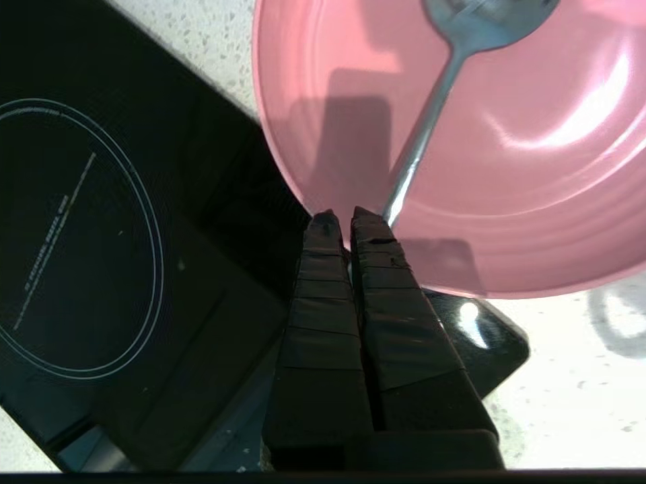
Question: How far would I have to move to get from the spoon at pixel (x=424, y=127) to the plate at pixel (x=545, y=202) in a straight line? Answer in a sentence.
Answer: The segment joining the spoon at pixel (x=424, y=127) and the plate at pixel (x=545, y=202) has a length of 0.059 m.

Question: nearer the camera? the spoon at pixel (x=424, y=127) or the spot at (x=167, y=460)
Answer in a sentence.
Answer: Between the spoon at pixel (x=424, y=127) and the spot at (x=167, y=460), the one more in the foreground is the spoon at pixel (x=424, y=127).

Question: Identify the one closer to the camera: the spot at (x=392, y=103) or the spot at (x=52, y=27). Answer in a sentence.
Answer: From the camera's viewpoint, the closer of the spot at (x=392, y=103) and the spot at (x=52, y=27) is the spot at (x=392, y=103).

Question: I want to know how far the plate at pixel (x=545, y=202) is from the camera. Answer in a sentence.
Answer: The plate at pixel (x=545, y=202) is at a depth of 0.185 m.

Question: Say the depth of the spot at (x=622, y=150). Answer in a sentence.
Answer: The camera sees the spot at (x=622, y=150) at a depth of 0.172 m.

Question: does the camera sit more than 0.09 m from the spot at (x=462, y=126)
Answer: Yes.

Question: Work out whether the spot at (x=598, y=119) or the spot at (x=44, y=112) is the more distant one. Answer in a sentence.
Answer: Looking at the spot at (x=598, y=119) and the spot at (x=44, y=112), the one further back is the spot at (x=44, y=112).

